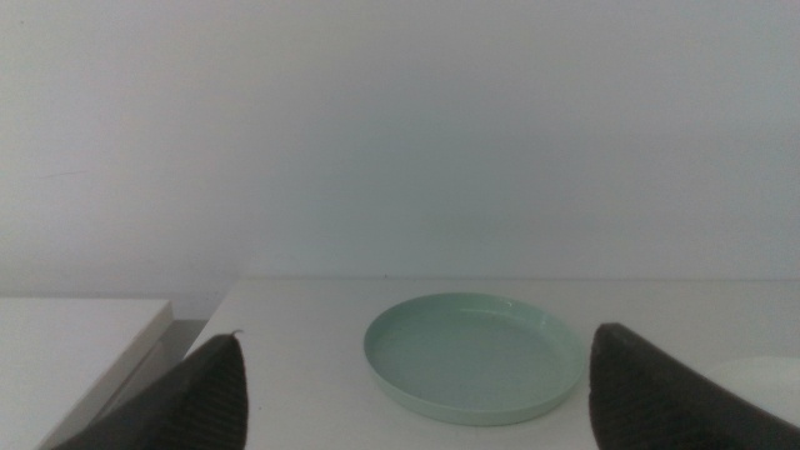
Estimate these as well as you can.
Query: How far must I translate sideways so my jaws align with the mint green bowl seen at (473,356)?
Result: 6.1 centimeters to the right or so.
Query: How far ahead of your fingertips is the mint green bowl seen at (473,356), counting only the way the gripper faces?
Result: Approx. 32.6 centimeters.
